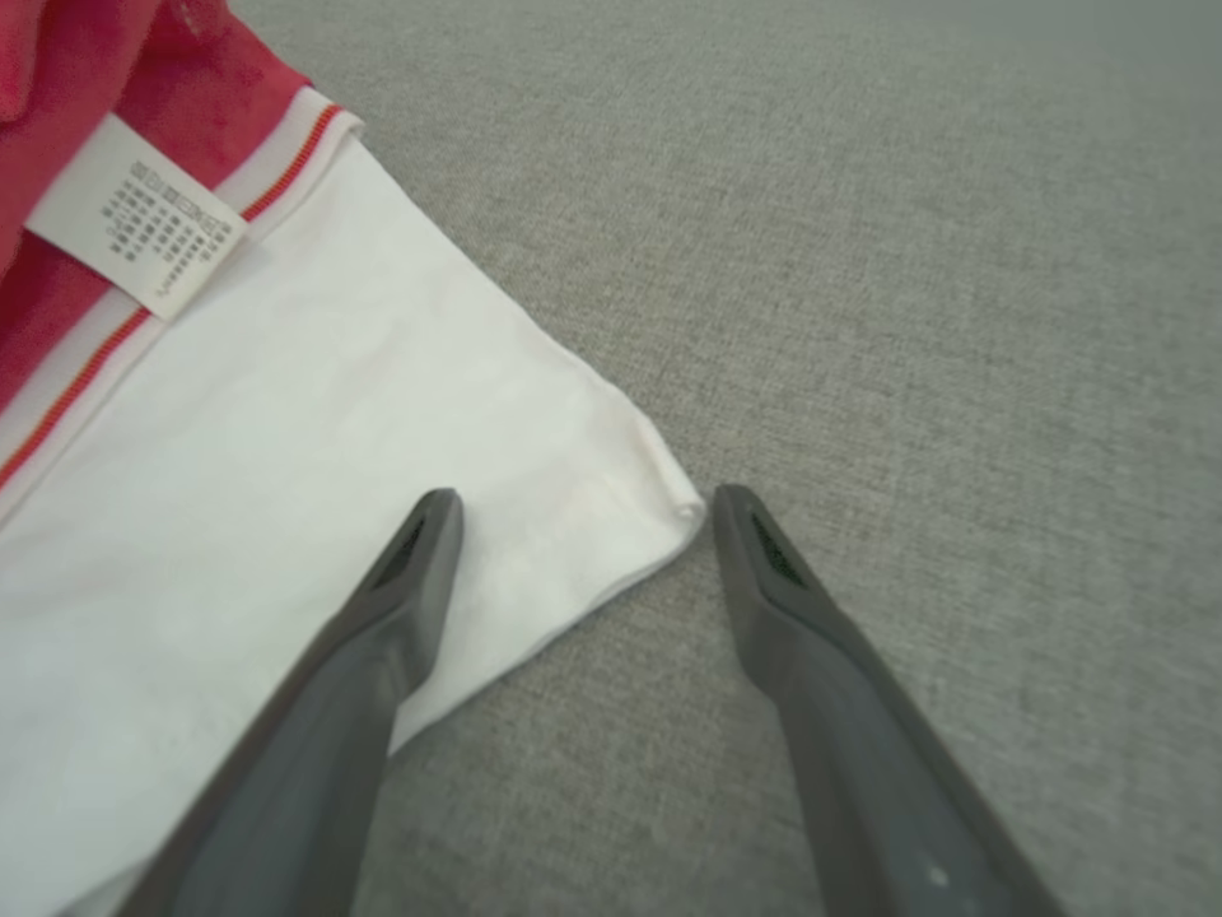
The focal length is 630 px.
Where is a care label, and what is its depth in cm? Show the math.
Position in the image: (138, 210)
Endpoints: (98, 273), (180, 170)
Apparent size = √((180 - 98)² + (273 - 170)²) = 132 px
Physical size ≈ 2.5 cm
Depth = focal length × physical size / apparent size = 630 × 2.5 / 132 = 11.9 cm
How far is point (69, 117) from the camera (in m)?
0.102
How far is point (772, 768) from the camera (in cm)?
8.3
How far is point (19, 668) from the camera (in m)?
0.092
